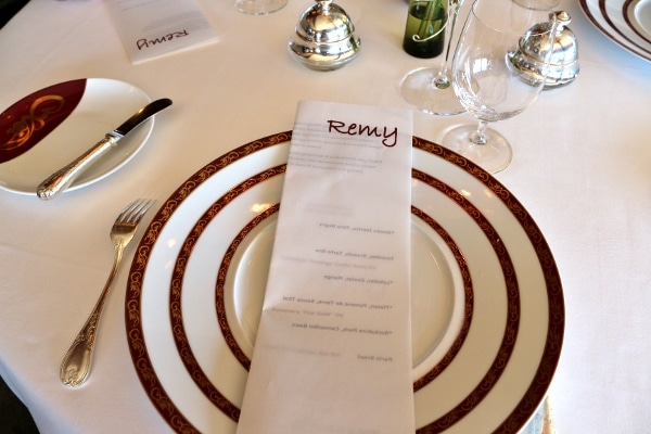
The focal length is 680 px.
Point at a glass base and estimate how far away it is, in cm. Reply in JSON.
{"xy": [480, 152], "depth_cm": 63.7}
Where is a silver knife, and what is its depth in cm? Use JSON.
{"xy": [96, 152], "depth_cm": 61.3}
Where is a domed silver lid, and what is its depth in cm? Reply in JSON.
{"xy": [544, 48], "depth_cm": 64.6}
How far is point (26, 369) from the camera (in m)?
0.507
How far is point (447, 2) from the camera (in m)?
0.699
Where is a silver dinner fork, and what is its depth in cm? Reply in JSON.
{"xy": [89, 329], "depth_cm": 51.9}
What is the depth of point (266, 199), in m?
0.590
